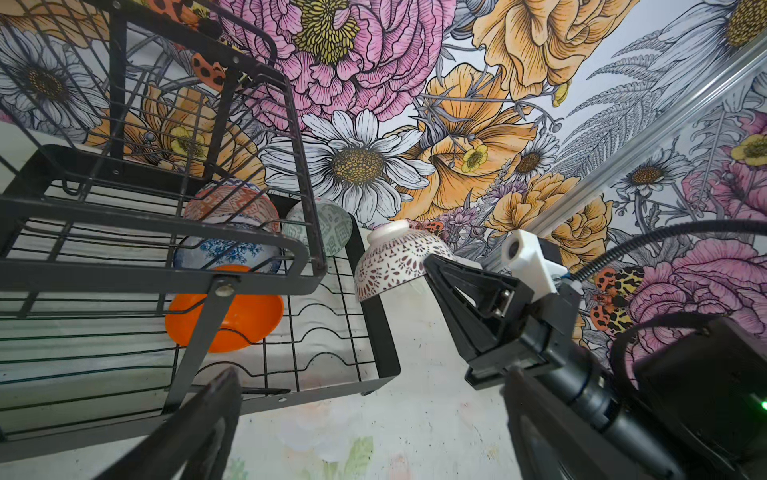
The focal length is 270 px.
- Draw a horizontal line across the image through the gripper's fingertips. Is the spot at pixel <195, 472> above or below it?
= Below.
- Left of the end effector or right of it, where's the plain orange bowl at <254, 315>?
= left
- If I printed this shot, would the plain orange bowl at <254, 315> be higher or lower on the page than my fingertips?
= Higher.
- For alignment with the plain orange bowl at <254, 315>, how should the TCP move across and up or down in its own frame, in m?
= left by 0.146 / down by 0.143
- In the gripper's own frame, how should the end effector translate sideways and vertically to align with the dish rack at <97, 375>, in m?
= left by 0.257 / down by 0.135
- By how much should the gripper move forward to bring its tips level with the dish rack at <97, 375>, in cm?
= 10.3
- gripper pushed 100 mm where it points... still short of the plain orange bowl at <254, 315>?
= Yes.
